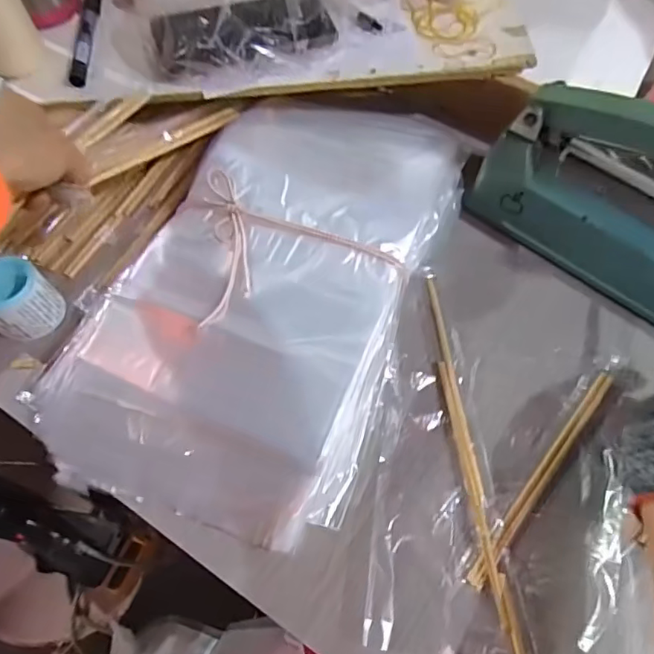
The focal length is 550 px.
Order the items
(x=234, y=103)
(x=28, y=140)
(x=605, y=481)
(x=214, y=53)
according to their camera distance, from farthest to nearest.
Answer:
1. (x=234, y=103)
2. (x=214, y=53)
3. (x=605, y=481)
4. (x=28, y=140)

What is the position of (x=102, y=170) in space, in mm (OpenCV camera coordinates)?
(-174, -120, 444)

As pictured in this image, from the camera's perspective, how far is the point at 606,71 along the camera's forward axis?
2.903 feet

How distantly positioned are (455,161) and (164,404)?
13.26 inches

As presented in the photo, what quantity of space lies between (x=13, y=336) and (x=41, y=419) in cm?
8.8

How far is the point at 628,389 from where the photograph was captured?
44.3 cm

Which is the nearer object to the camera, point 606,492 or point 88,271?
point 606,492

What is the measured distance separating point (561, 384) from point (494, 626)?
0.650ft

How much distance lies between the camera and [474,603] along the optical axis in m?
0.368

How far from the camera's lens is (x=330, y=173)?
508 millimetres

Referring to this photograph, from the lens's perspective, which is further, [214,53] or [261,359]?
[214,53]

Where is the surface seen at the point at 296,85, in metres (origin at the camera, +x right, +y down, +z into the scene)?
(-0.028, -0.223, 0.536)

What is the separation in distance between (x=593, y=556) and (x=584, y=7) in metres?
0.951

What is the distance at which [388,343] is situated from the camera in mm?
436

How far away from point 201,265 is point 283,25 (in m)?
0.243

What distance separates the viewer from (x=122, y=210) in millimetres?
546

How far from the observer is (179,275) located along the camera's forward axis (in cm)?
45.0

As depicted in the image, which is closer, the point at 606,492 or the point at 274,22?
the point at 606,492

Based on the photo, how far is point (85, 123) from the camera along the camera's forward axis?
17.21 inches

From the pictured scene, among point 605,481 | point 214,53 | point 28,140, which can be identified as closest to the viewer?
point 28,140

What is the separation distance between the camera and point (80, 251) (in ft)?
1.738

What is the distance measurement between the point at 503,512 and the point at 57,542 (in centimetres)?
50.2

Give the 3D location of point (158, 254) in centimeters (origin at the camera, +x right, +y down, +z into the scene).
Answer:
(-13.8, -5.8, 46.2)
